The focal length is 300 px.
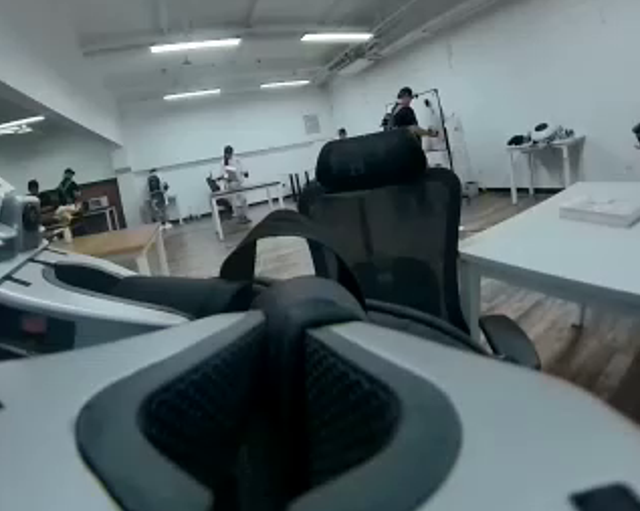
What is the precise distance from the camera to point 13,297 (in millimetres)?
106

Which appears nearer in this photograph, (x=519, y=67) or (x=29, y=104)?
(x=29, y=104)

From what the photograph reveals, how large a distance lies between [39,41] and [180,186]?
391.0 cm

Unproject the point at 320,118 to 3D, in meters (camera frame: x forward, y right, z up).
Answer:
(5.896, 0.053, 2.835)

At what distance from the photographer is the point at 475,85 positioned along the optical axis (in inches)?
156.08

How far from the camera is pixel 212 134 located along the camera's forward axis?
218.81 inches

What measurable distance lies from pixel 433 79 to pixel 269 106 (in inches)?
128.77

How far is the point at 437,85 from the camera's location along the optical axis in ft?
15.09

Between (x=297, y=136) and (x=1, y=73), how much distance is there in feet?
16.88

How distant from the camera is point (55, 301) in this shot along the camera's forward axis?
116mm

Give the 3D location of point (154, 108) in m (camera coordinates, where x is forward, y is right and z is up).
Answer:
(5.213, -3.479, 2.959)

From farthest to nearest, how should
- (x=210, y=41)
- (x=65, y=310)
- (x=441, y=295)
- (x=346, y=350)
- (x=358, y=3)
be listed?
(x=358, y=3) → (x=210, y=41) → (x=441, y=295) → (x=65, y=310) → (x=346, y=350)

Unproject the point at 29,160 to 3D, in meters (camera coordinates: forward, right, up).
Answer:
(4.406, -6.027, 1.574)

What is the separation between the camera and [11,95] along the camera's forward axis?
1687 millimetres

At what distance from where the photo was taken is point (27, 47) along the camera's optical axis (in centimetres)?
165.4

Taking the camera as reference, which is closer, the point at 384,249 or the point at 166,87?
the point at 384,249

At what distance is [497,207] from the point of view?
12.616ft

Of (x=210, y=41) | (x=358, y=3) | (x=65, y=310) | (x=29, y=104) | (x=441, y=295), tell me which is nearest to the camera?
(x=65, y=310)

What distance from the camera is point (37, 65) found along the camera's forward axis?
1.90 meters

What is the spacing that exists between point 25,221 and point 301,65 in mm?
6687

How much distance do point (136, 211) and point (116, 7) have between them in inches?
159.61

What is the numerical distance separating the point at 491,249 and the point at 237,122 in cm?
586.3
